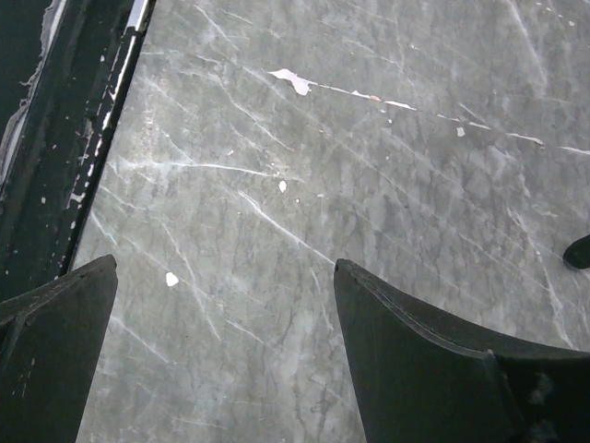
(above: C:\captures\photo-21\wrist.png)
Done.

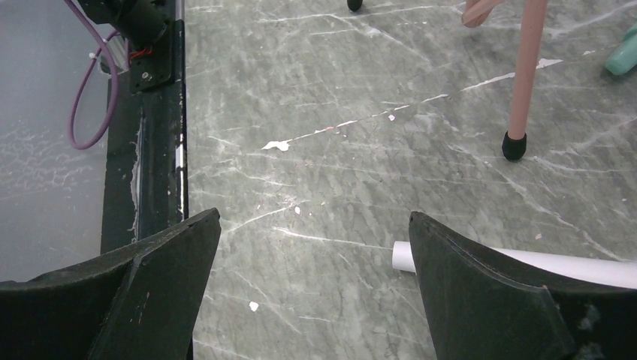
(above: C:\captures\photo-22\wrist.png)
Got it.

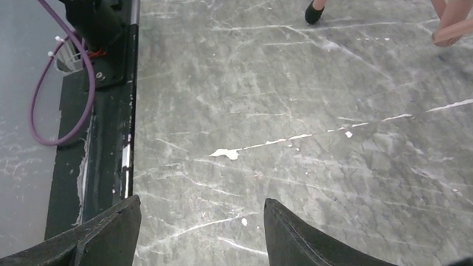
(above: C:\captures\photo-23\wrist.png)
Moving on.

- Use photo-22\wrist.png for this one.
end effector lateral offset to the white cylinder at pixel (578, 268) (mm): right 195
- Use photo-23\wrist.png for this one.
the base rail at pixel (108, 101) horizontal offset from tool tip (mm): left 146
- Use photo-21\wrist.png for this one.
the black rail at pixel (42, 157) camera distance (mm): 302
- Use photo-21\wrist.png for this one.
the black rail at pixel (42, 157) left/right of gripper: left
